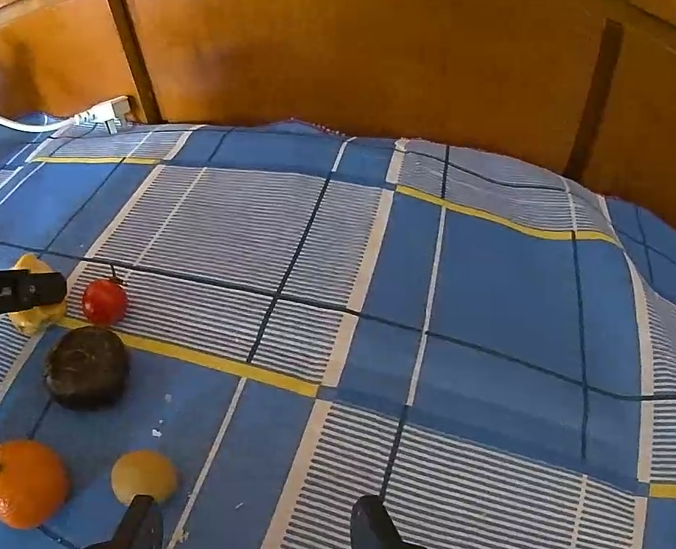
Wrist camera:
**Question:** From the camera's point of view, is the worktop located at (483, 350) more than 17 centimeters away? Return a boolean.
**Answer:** true

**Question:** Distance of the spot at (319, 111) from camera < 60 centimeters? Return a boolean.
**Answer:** true

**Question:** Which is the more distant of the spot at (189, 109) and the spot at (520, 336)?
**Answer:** the spot at (189, 109)

